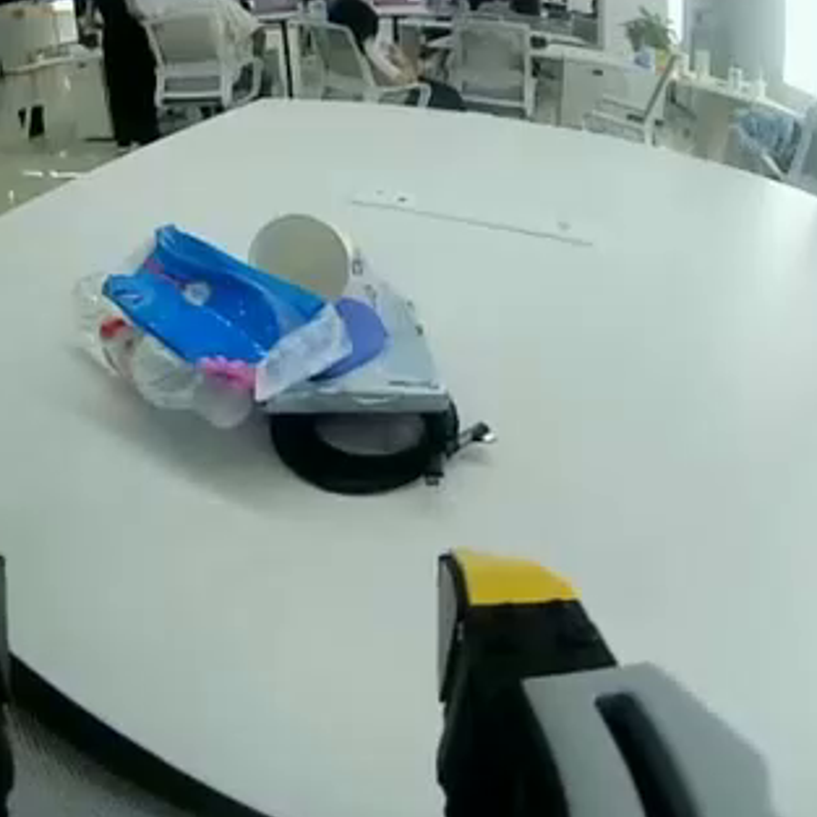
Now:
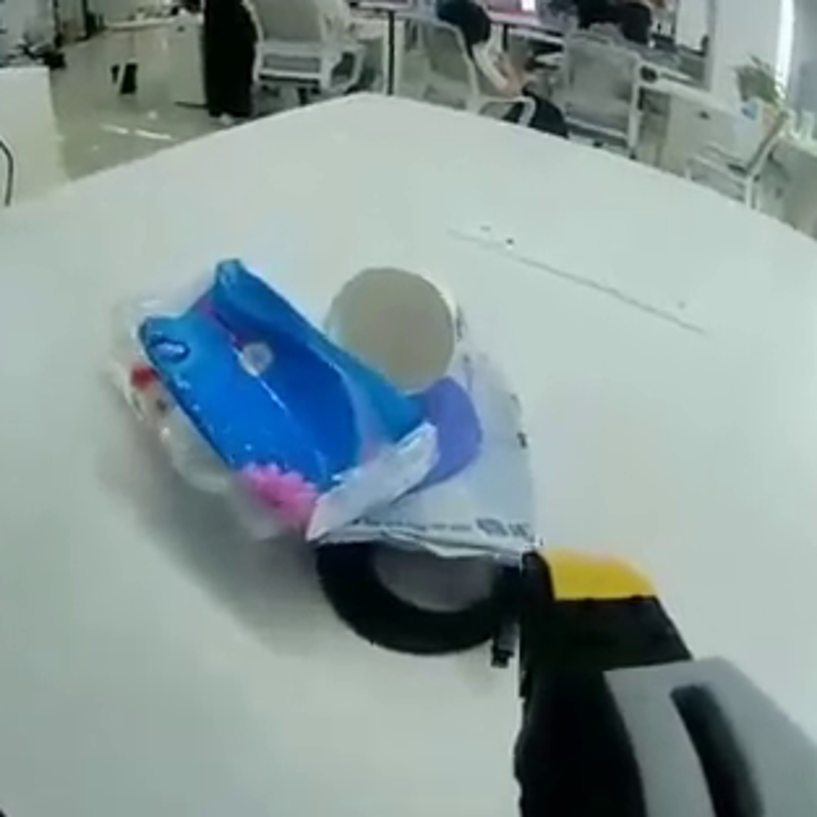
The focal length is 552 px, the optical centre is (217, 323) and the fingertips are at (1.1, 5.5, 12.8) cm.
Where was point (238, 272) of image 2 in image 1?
[174, 234]
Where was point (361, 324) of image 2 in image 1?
[276, 263]
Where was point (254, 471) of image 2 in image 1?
[207, 361]
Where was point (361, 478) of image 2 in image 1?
[288, 349]
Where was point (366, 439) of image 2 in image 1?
[288, 326]
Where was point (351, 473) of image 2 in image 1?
[278, 345]
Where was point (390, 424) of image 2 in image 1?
[304, 312]
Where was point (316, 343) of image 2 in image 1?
[242, 272]
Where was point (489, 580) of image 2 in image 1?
[414, 431]
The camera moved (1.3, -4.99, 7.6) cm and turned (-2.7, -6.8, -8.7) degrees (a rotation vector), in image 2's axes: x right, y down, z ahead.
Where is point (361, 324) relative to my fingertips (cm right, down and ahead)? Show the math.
Match in image 1: (276, 263)
Lens distortion: small
Corrected for the turn = (276, 263) rotated by (2.7, 6.8, 8.7) degrees = (354, 250)
Shift in y = 250 - 324 = -74 px
Pixels from centre = 250 - 323 = -73 px
Depth = (focal length * move down - pixels from centre * move ahead) / shift = (552 * (-4.99) - (-73) * 7.6) / (-74) = (-2754.48 - (-554.8)) / (-74) = -2199.68 / (-74) = 29.7 cm
Right of the camera: about 8.0 cm
Down from the camera: about 0.1 cm
Offset = (right, down, depth) - fingertips = (8.0, 0.1, 29.7) - (1.1, 5.5, 12.8) = (6.9, -5.4, 16.9) cm
Between the fingers? no
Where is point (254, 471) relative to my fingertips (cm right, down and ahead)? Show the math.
Match in image 1: (207, 361)
Lens distortion: small
Corrected for the turn = (207, 361) rotated by (2.7, 6.8, 8.7) degrees = (269, 338)
Shift in y = 338 - 471 = -133 px
Pixels from centre = 338 - 323 = 15 px
Depth = (focal length * move down - pixels from centre * move ahead) / shift = (552 * (-4.99) - 15 * 7.6) / (-133) = (-2754.48 - 114) / (-133) = -2868.48 / (-133) = 21.6 cm
Right of the camera = (x - centre x) * depth / focal length = (254 - 217) * 21.6 / 552 = 1.4 cm
Down from the camera = (y - centre y) * depth / focal length = (471 - 323) * 21.6 / 552 = 5.8 cm
Offset = (right, down, depth) - fingertips = (1.4, 5.8, 21.6) - (1.1, 5.5, 12.8) = (0.3, 0.3, 8.8) cm
Between the fingers? no
